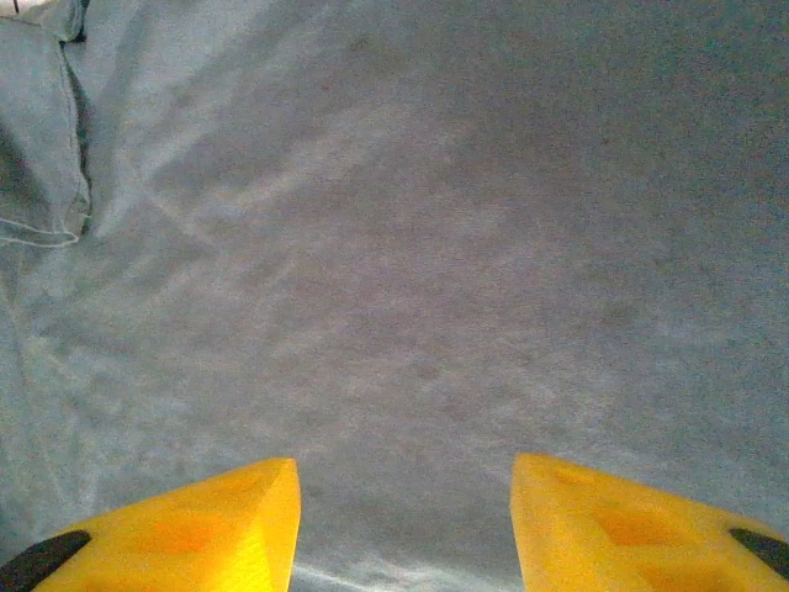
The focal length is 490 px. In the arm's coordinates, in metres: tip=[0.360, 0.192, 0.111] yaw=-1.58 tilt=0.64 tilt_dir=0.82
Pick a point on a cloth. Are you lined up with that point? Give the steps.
Cloth: pixel (407, 247)
Spot straight below the gripper: (530, 383)
Gap right in the image ≈ -0.047 m
Gap up in the image ≈ 0.052 m
Image right, in the arm's axes = (cos(yaw), sin(yaw)) = (cos(-1.58), sin(-1.58)) = (-0.009, -1.000)
Image up, in the arm's axes = (-sin(yaw), cos(yaw)) = (1.000, -0.009)
Move = gap right · image right + gap up · image up = -0.047 · (-0.009, -1.000) + 0.052 · (1.000, -0.009) = (0.052, 0.047) m
New position = tip + move = (0.360, 0.192) + (0.052, 0.047) = (0.412, 0.239) m
Distance to move = √(0.052² + 0.047²) = 0.070 m
Lined up (within 0.02 m)? 0.070 ≥ 0.02, so no
